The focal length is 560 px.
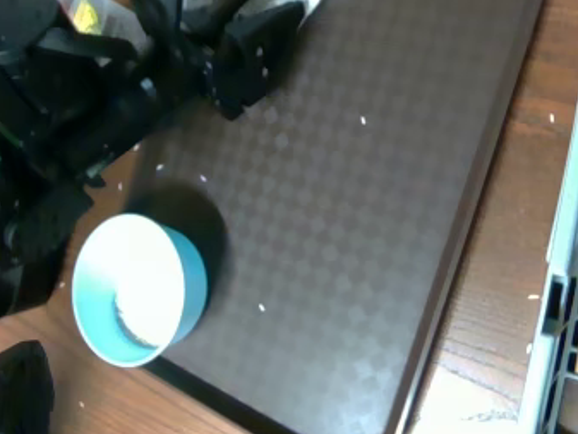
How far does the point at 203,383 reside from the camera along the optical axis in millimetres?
478

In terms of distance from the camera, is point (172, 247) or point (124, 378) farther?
point (124, 378)

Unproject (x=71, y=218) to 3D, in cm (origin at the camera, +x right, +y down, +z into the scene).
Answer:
(-14.2, 0.0, 38.1)

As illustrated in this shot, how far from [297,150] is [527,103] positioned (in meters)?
0.18

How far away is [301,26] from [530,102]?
195 mm

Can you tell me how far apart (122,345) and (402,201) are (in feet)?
0.87

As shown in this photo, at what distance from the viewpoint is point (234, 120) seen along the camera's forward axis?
1.571 ft

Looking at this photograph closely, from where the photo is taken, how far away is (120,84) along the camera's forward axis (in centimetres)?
37.0

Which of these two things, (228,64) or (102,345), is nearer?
(228,64)

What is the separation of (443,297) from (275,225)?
0.477ft

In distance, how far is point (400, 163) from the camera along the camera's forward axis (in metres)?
0.40

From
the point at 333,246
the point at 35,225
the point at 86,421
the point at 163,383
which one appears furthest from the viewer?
the point at 86,421

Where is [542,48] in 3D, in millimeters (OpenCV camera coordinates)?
(174, -115, 360)

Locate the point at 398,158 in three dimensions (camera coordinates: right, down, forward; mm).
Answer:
(82, -43, 405)

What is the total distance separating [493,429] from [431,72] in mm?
251

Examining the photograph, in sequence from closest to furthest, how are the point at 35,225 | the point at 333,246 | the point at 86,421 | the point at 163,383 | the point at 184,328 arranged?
1. the point at 35,225
2. the point at 333,246
3. the point at 184,328
4. the point at 163,383
5. the point at 86,421

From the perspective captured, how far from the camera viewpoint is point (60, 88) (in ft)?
1.09

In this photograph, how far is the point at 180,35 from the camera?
1.232ft

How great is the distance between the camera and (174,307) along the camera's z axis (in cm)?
48.8

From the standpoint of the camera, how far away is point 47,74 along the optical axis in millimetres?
323

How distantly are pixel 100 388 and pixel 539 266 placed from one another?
400 millimetres

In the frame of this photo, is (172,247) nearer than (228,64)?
No

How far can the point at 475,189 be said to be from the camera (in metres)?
0.38
